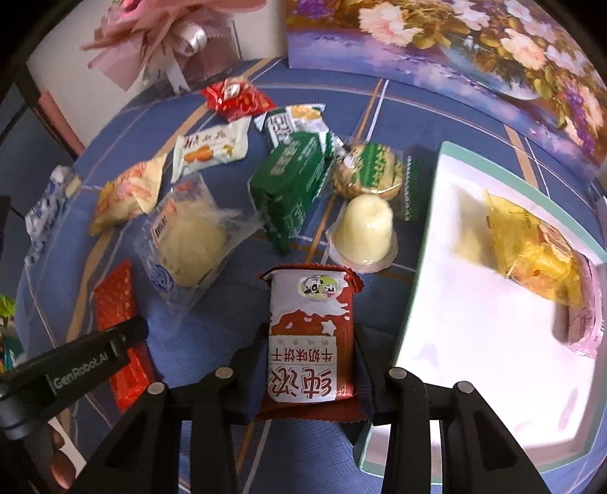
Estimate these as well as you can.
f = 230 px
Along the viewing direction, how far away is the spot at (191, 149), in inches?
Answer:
7.3
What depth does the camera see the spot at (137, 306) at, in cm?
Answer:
15.1
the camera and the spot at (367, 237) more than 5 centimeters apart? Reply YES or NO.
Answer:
YES.
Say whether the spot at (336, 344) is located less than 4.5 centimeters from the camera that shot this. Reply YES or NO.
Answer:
NO.
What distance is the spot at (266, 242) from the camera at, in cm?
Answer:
16.0
